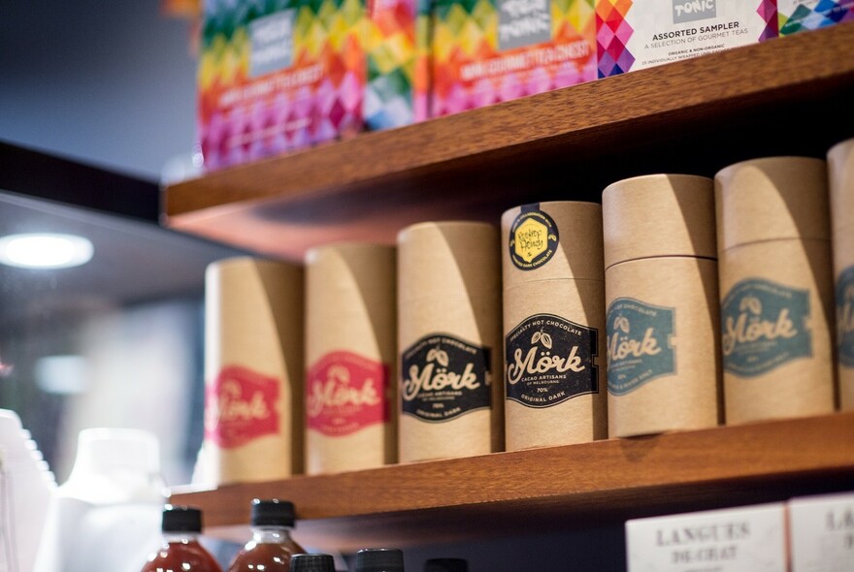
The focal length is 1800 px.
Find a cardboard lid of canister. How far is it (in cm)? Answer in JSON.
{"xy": [658, 217], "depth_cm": 128.0}
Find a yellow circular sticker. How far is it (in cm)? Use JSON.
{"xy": [532, 238], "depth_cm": 134.9}
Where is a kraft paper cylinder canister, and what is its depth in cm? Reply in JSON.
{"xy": [775, 289], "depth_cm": 122.4}
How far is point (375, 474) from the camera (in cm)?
139.1
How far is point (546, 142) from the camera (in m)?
1.348
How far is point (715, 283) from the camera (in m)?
1.278
